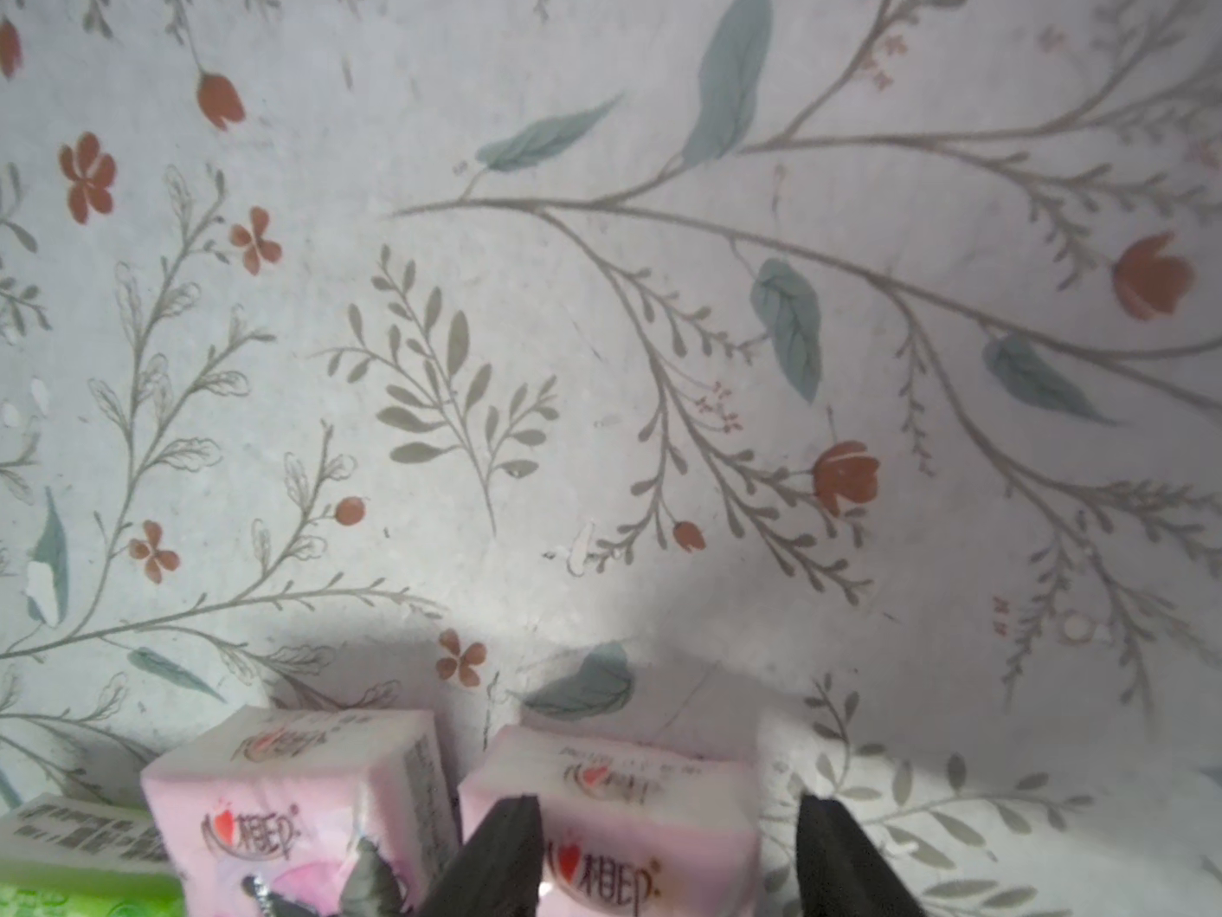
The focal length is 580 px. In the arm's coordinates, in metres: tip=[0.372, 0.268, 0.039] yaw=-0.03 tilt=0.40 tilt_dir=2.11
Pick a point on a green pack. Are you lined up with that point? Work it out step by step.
Green pack: pixel (53, 892)
Spot straight below the gripper: (669, 836)
Offset right in the picture ≈ -0.137 m
Offset up in the picture ≈ -0.033 m
Picture right, in the arm's axes = (cos(yaw), sin(yaw)) = (cos(-0.03), sin(-0.03)) = (1.000, -0.030)
Picture up, in the arm's axes = (-sin(yaw), cos(yaw)) = (0.030, 1.000)
Move = offset right × picture right + offset up × picture up = -0.137 × (1.000, -0.030) + (-0.033) × (0.030, 1.000) = (-0.138, -0.029) m
Goal = tip + move = (0.372, 0.268) + (-0.138, -0.029) = (0.234, 0.239) m
Length of the move = √((-0.138)² + (-0.029)²) = 0.141 m
Lined up (within 0.02 m)? 0.141 ≥ 0.02, so no
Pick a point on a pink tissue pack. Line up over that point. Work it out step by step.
Pink tissue pack: pixel (301, 805)
Spot straight below the gripper: (669, 836)
Offset right in the picture ≈ -0.068 m
Offset up in the picture ≈ -0.003 m
Picture right, in the arm's axes = (cos(yaw), sin(yaw)) = (cos(-0.03), sin(-0.03)) = (1.000, -0.030)
Picture up, in the arm's axes = (-sin(yaw), cos(yaw)) = (0.030, 1.000)
Move = offset right × picture right + offset up × picture up = -0.068 × (1.000, -0.030) + (-0.003) × (0.030, 1.000) = (-0.068, -0.001) m
Goal = tip + move = (0.372, 0.268) + (-0.068, -0.001) = (0.304, 0.267) m
Length of the move = √((-0.068)² + (-0.001)²) = 0.068 m
Lined up before moving (within 0.02 m)? 0.068 ≥ 0.02, so no
